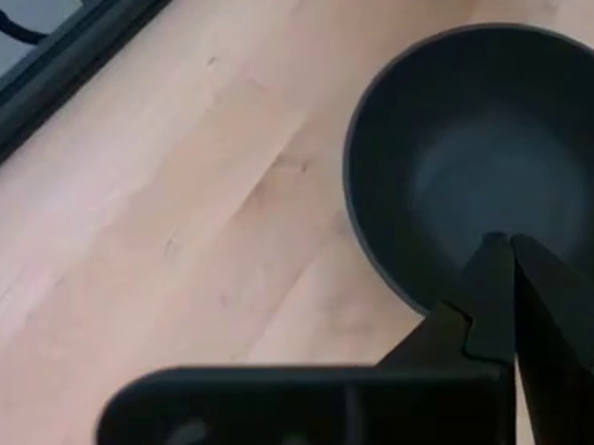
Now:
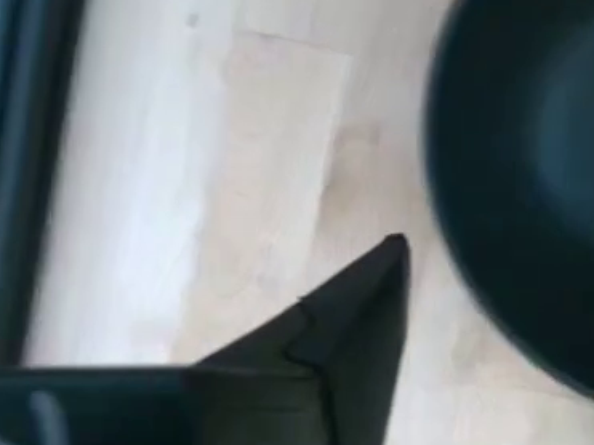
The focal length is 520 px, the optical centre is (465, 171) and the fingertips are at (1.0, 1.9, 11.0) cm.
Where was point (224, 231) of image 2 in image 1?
[158, 199]
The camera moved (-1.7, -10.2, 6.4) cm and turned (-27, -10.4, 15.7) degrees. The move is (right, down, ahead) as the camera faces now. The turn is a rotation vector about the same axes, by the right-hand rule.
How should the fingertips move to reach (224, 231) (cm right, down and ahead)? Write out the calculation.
Same point in image 1: (158, 199)
Lens distortion: small
Corrected for the turn = (158, 199) rotated by (27, 10.4, -15.7) degrees = (247, 23)
Shift in y = 23 - 231 = -208 px
Pixels from centre = 23 - 171 = -148 px
Depth = (focal length * move down - pixels from centre * move ahead) / shift = (520 * (-10.2) - (-148) * 6.4) / (-208) = (-5304 - (-947.2)) / (-208) = -4356.8 / (-208) = 20.9 cm
Right of the camera = (x - centre x) * depth / focal length = (224 - 465) * 20.9 / 520 = -9.7 cm
Down from the camera = (y - centre y) * depth / focal length = (231 - 171) * 20.9 / 520 = 2.4 cm
Offset = (right, down, depth) - fingertips = (-9.7, 2.4, 20.9) - (1.0, 1.9, 11.0) = (-10.7, 0.5, 9.9) cm
Between the fingers? no
